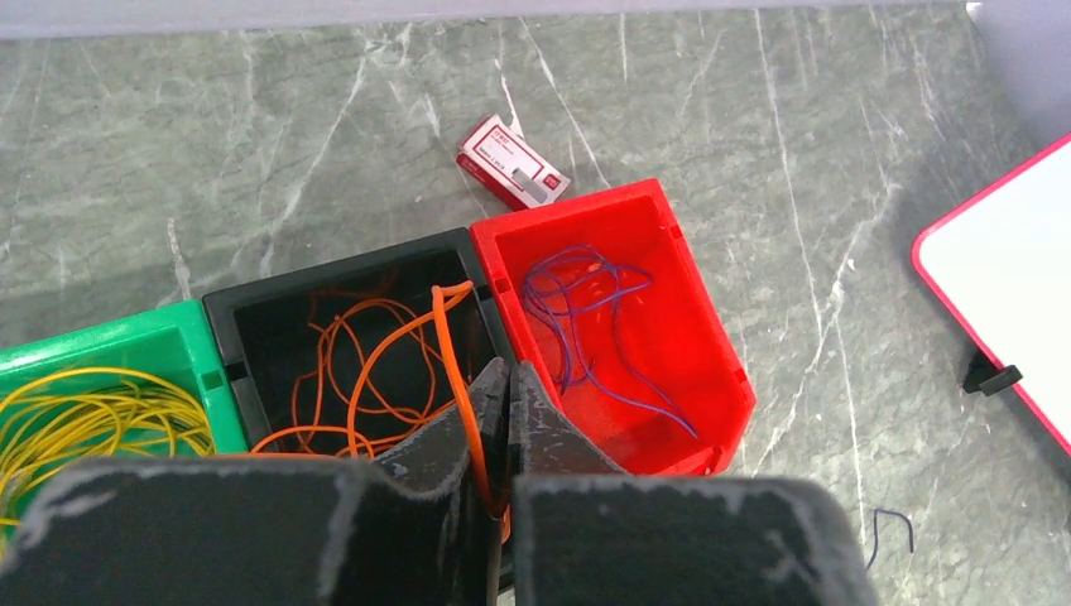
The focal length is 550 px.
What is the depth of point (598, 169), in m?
0.40
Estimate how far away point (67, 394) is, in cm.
23.5
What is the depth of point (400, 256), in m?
0.25
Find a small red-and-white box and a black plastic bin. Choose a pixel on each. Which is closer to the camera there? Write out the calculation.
Small red-and-white box: pixel (500, 160), depth ≈ 35.7 cm
Black plastic bin: pixel (262, 309), depth ≈ 23.4 cm
Depths: 23.4 < 35.7
Closer to the camera: black plastic bin
